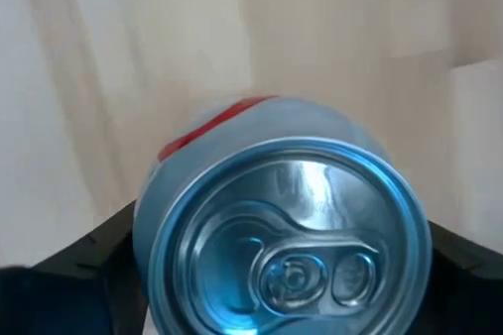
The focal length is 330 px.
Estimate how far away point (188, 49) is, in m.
0.189
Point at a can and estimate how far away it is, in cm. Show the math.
Location: (283, 245)
Endpoints: (136, 215), (424, 215)
Apparent span = 424 - 136 = 288 px
Actual span ~ 6.4 cm
Depth = focal length * actual span / apparent span = 330 * 6.4 / 288 = 7.3 cm
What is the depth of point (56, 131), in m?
0.188
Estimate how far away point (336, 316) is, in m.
0.071
